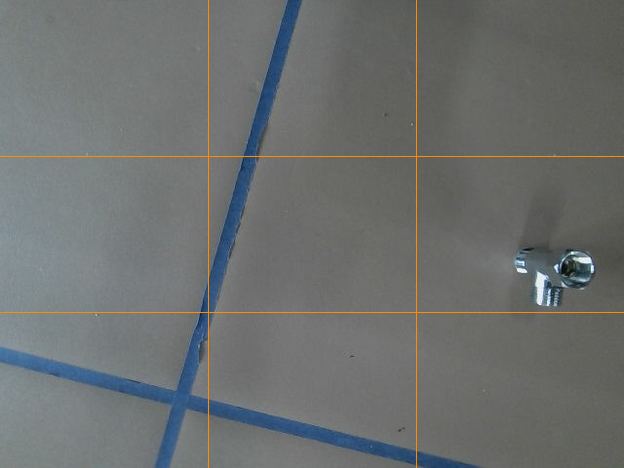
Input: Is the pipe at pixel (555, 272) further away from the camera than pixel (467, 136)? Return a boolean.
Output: False
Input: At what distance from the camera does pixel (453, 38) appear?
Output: About 13.1 inches
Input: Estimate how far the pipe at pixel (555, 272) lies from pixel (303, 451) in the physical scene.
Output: About 8.4 inches
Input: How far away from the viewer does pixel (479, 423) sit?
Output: About 13.2 inches
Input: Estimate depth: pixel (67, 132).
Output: About 12.5 inches
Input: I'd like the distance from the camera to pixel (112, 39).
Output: About 12.5 inches
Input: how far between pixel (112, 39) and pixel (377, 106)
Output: About 7.7 inches
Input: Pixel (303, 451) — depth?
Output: About 12.9 inches
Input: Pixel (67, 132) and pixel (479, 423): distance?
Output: About 14.4 inches
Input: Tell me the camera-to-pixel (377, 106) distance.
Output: About 13.0 inches
